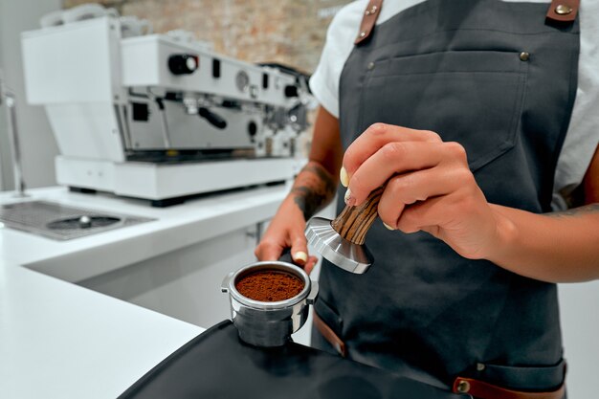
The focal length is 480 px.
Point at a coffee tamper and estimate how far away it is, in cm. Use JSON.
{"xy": [345, 234], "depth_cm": 43.8}
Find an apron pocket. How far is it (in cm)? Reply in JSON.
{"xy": [452, 99], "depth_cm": 59.8}
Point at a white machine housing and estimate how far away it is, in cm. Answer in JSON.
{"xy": [160, 111], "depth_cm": 117.7}
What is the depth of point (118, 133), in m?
1.118
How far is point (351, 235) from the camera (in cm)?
43.7
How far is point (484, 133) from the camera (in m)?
0.581
